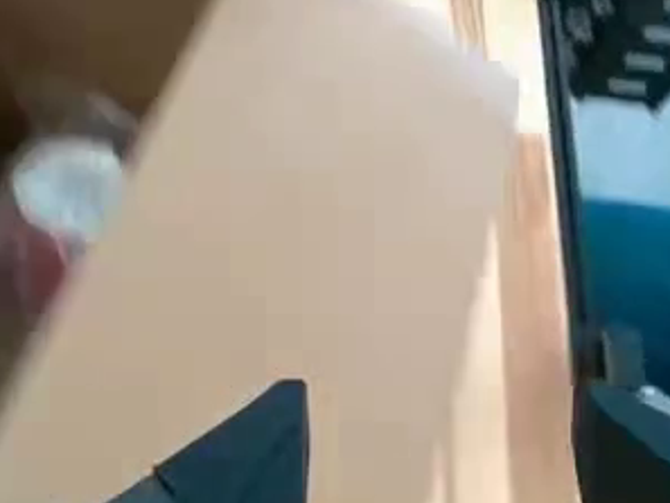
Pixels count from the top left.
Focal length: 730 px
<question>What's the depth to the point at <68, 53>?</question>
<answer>0.428 m from the camera.</answer>
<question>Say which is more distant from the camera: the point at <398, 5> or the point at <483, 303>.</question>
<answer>The point at <483, 303> is more distant.</answer>
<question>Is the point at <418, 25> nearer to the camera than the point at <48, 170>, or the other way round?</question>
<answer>The point at <418, 25>, I think.</answer>
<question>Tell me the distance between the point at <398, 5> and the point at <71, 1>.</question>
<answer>roughly 0.187 m</answer>
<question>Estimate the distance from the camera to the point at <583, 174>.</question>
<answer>Its depth is about 1.566 m.</answer>
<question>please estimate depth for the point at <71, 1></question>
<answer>Looks like 0.393 m.</answer>
